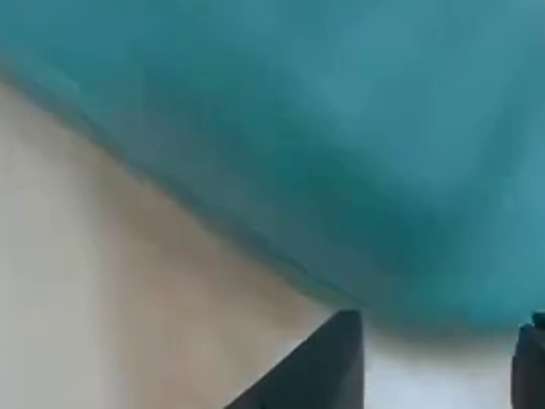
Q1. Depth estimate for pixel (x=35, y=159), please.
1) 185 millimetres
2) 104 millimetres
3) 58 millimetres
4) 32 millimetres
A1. 1) 185 millimetres

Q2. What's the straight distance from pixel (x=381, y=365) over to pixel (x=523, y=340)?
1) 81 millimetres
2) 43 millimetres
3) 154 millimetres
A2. 1) 81 millimetres

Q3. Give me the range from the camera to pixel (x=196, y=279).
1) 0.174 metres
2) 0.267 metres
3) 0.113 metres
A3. 1) 0.174 metres

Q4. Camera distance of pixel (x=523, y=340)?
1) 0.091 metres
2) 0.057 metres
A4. 1) 0.091 metres

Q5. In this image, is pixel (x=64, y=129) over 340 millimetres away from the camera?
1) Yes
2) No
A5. 2) No

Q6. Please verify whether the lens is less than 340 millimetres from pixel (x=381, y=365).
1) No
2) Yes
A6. 2) Yes

